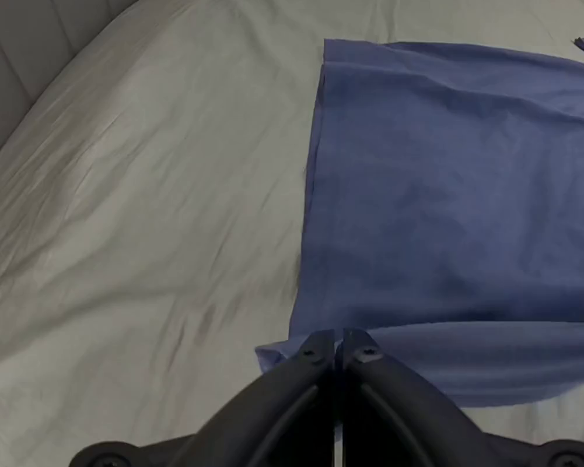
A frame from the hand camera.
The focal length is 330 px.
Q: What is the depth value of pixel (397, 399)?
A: 7.1 cm.
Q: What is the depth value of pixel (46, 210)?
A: 29.1 cm.
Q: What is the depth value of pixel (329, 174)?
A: 26.4 cm.
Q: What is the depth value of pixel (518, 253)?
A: 20.6 cm.
